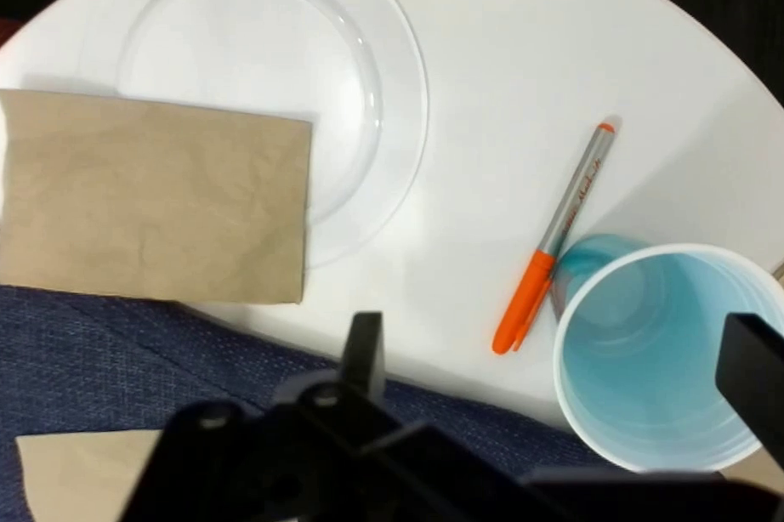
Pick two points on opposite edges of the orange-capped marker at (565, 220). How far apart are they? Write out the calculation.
Real size: about 14.2 cm
Opposite edges: (500, 354), (612, 125)
Apparent size = sqrt((612 - 500)^2 + (354 - 125)^2) = 255 px
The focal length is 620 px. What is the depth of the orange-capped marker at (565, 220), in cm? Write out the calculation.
Depth = focal length * real size / apparent size = 620 * 14.2 / 255 = 34.5 cm
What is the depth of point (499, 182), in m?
0.34
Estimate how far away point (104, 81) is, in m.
0.33
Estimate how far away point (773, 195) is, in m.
0.35
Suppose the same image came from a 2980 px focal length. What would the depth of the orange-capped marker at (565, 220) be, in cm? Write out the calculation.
Depth = focal length * real size / apparent size = 2980 * 14.2 / 255 = 165.9 cm
